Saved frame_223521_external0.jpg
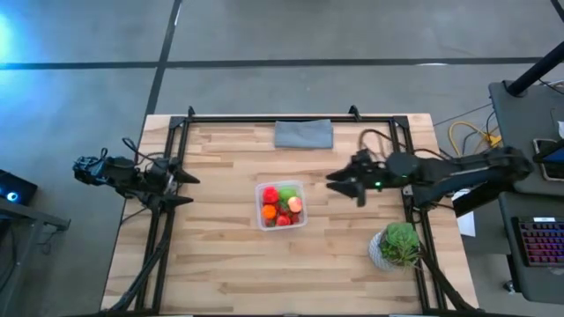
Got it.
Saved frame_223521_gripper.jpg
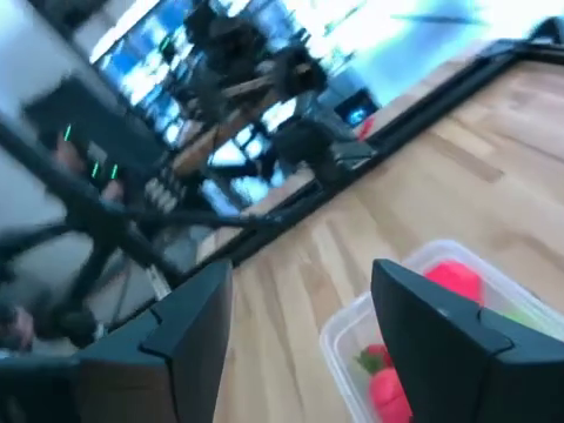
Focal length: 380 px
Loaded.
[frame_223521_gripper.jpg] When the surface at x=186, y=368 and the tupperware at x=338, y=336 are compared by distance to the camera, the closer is the surface at x=186, y=368.
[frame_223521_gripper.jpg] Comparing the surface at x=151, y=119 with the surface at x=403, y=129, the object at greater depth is the surface at x=151, y=119.
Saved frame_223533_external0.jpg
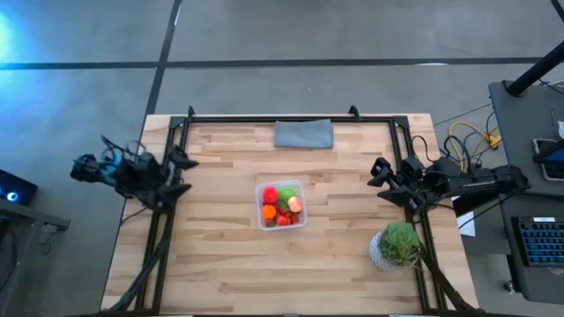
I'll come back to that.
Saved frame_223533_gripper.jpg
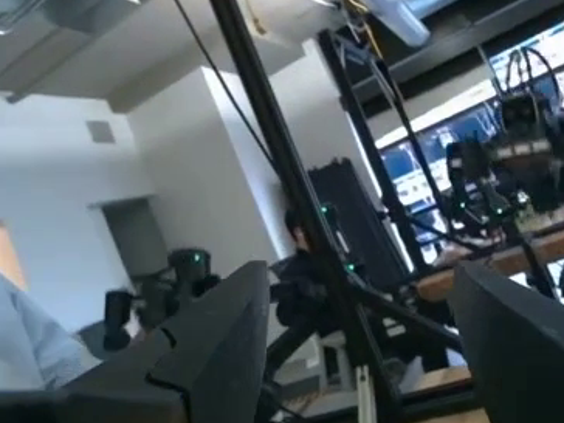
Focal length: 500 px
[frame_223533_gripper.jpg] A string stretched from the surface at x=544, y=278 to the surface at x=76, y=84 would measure 3972 millimeters.
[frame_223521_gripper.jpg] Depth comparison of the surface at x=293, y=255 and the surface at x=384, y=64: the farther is the surface at x=384, y=64.
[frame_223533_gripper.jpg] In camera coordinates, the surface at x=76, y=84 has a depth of 4329 millimeters.
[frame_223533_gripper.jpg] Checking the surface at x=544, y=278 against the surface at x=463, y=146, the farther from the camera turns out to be the surface at x=544, y=278.
